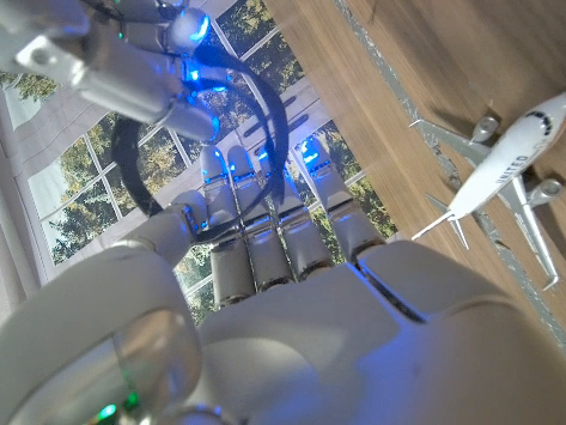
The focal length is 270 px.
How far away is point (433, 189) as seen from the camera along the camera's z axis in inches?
10.78

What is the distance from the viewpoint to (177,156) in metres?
0.565

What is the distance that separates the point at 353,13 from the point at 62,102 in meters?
0.740

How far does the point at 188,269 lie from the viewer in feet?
1.735

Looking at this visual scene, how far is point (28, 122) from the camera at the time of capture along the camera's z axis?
0.663m

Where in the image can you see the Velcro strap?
[277,134]

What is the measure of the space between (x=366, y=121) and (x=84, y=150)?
638mm

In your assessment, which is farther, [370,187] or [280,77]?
[280,77]

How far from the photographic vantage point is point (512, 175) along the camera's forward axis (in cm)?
14.2

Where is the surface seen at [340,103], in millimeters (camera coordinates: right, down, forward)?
(86, -151, 414)

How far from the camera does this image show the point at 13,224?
0.619 meters

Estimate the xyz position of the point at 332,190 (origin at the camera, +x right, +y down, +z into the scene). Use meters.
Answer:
(0.023, -0.009, 0.131)

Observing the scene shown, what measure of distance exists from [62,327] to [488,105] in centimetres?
20.7

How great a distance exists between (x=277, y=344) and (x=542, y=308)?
0.246m

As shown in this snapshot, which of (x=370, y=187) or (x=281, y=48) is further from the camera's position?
(x=281, y=48)

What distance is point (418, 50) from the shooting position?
192 millimetres

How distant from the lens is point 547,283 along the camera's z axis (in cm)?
18.1

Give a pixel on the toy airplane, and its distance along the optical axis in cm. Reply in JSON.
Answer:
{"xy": [501, 158], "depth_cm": 13.7}

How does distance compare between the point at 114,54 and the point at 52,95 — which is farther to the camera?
the point at 52,95
